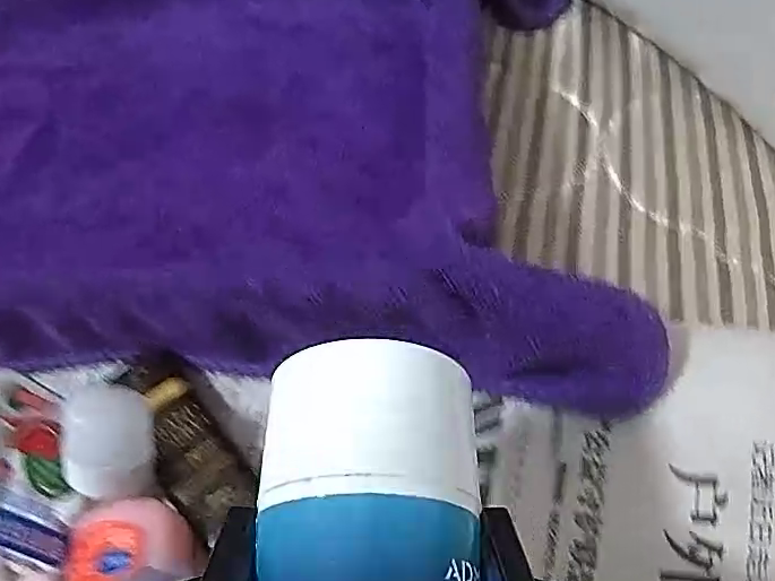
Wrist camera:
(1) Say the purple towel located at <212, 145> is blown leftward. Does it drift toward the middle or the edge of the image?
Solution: the edge
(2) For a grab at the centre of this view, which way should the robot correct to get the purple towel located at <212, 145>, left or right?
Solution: left
